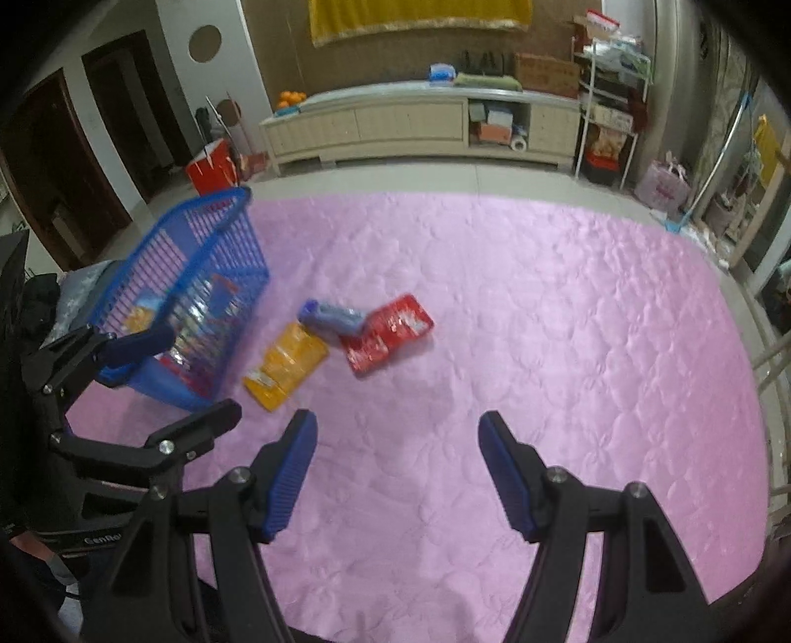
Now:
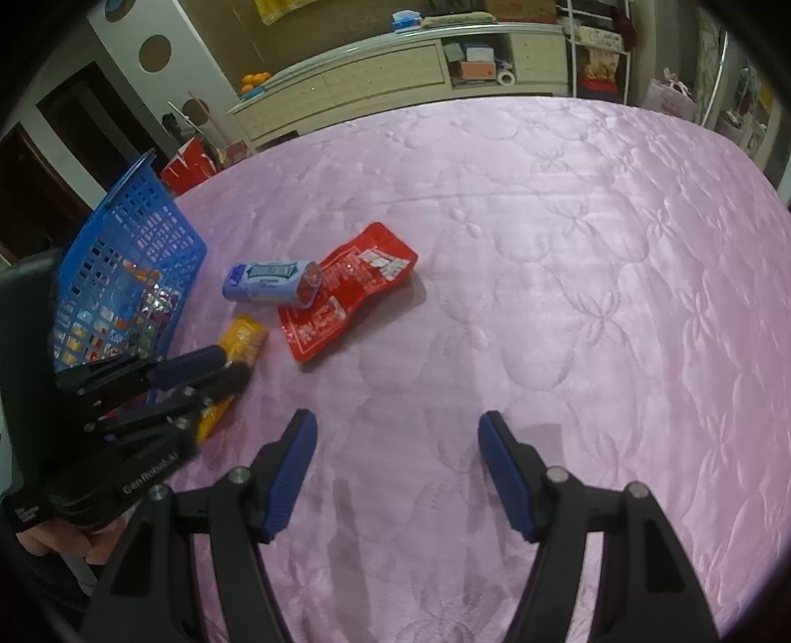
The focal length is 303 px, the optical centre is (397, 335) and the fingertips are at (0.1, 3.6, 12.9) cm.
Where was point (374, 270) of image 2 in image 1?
[407, 326]
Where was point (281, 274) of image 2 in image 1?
[349, 316]
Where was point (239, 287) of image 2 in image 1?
[312, 315]
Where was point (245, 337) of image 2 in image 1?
[309, 347]
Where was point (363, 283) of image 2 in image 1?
[399, 332]
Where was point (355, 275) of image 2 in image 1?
[394, 326]
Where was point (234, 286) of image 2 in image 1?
[308, 313]
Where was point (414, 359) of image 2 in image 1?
[426, 380]
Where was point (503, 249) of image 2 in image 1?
[482, 325]
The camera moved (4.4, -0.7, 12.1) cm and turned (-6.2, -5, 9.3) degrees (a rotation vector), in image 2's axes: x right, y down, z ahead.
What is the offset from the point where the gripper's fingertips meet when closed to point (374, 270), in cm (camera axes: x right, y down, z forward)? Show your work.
Match in image 1: (407, 326)
Lens distortion: small
Corrected for the turn = (407, 326) rotated by (6.2, 5, -9.3) degrees = (429, 289)
Shift in x = 429 − 374 = 55 px
Pixels from centre = 429 − 397 = 32 px
Depth = (focal length × move right − pixels from centre × move ahead) / shift = (303 × 4.4 − 32 × 12.1) / 55 = (1333.2 − 387.2) / 55 = 946 / 55 = 17.2 cm
Right of the camera = (x − centre x) × depth / focal length = (374 − 397) × 17.2 / 303 = -1.3 cm
Down from the camera = (y − centre y) × depth / focal length = (270 − 335) × 17.2 / 303 = -3.7 cm
From the fingertips = (right, down, depth) − fingertips = (-1.3, -3.7, 17.2) − (0.1, 3.6, 12.9) = (-1.4, -7.3, 4.3) cm
Between the fingers? no
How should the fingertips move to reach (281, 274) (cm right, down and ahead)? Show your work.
Match in image 1: (349, 316)
Lens distortion: too large to triangulate
Depth by eye ≈ 17.2 cm
Right of the camera ≈ -7.1 cm
Down from the camera ≈ -3.7 cm
From the fingertips = (right, down, depth) − fingertips = (-7.1, -3.7, 17.2) − (0.1, 3.6, 12.9) = (-7.2, -7.3, 4.3) cm
Between the fingers? no
